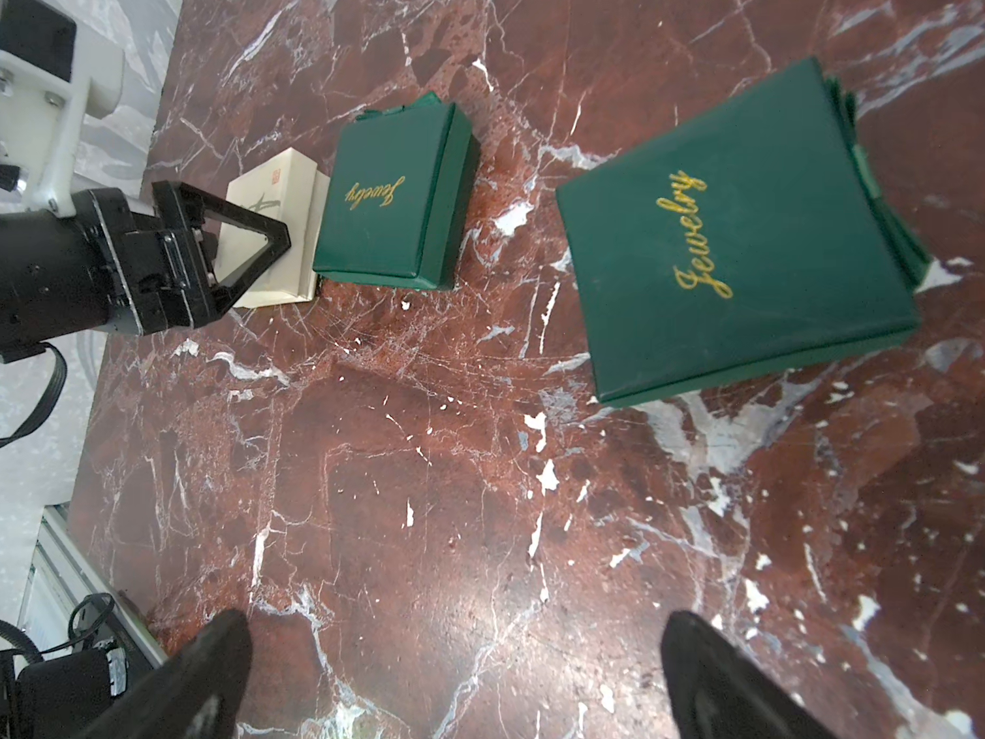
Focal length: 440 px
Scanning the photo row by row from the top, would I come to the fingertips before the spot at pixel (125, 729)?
Yes
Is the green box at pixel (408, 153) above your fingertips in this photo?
Yes
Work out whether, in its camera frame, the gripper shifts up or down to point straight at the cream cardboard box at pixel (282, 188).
Up
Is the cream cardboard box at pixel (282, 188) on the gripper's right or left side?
Left
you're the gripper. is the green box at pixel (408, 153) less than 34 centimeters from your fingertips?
Yes
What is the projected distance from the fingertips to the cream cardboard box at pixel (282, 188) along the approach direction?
24.1 centimeters
